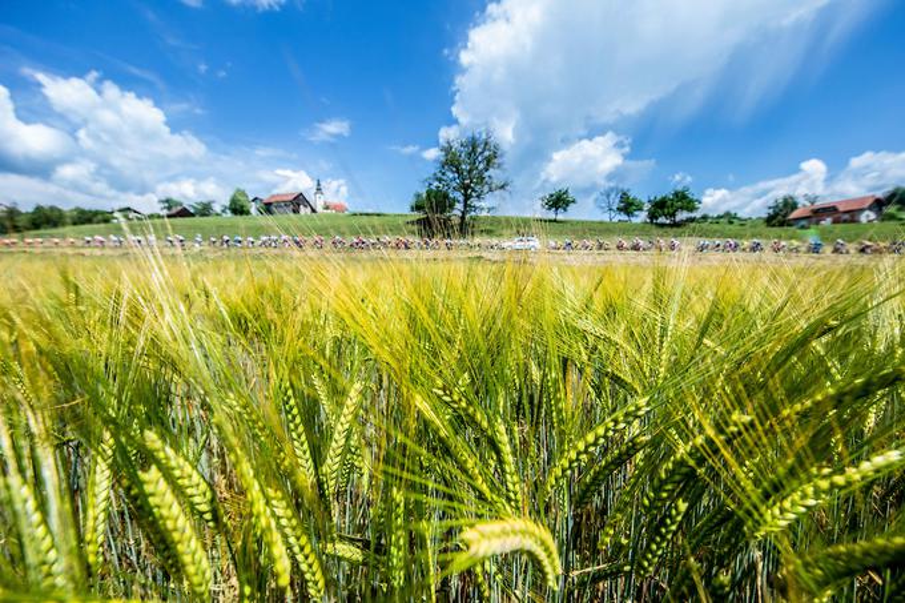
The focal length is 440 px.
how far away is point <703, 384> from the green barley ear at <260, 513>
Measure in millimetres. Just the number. 274
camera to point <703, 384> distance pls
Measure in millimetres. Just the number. 289
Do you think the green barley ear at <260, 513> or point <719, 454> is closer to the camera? green barley ear at <260, 513>
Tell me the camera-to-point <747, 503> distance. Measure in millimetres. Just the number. 245
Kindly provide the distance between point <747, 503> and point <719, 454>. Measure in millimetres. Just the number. 28
